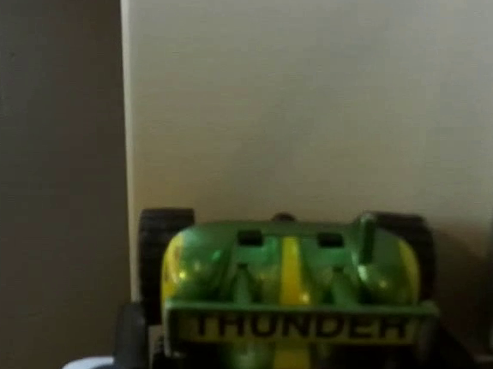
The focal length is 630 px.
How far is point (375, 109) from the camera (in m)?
0.143
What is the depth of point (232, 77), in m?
0.149
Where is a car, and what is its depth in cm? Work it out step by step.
Position in the image: (286, 300)
Edges: (160, 336), (427, 343)
Span in the image = √((427 − 160)² + (343 − 336)²) = 267 px
Physical span ≈ 5.3 cm
Distance = focal length × physical span ÷ span in the image = 630 × 5.3 ÷ 267 = 12.5 cm
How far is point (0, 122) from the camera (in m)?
0.428
